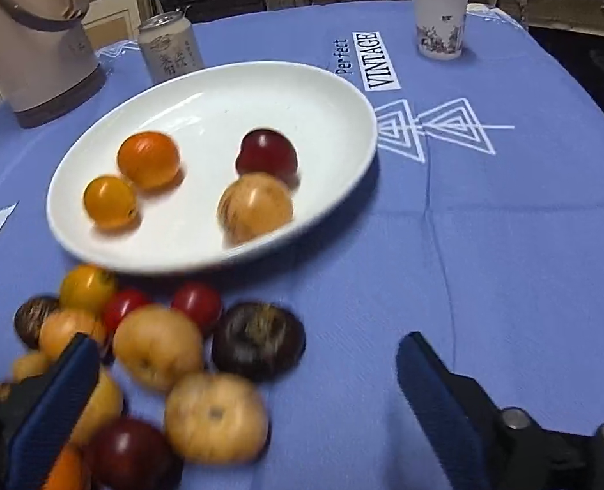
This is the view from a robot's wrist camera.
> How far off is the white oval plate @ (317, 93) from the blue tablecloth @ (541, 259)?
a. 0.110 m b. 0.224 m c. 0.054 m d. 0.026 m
b. 0.224 m
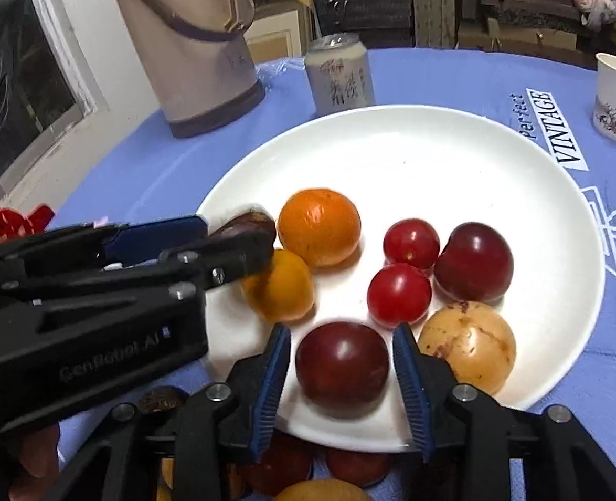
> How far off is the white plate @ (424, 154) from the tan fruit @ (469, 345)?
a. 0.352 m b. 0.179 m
b. 0.179 m
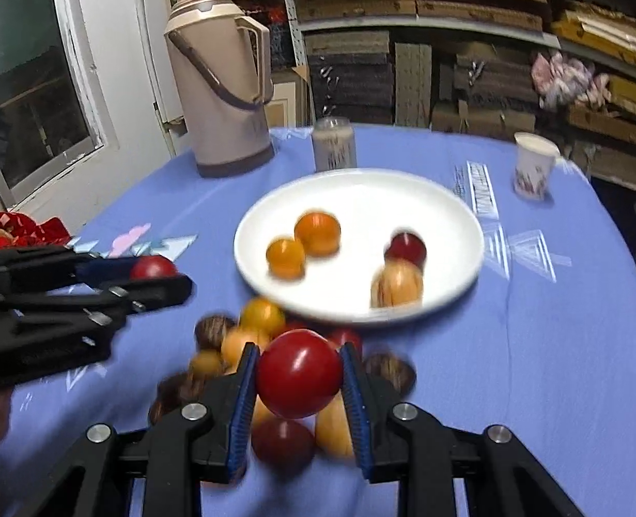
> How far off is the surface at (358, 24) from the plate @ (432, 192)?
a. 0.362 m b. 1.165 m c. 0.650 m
b. 1.165 m
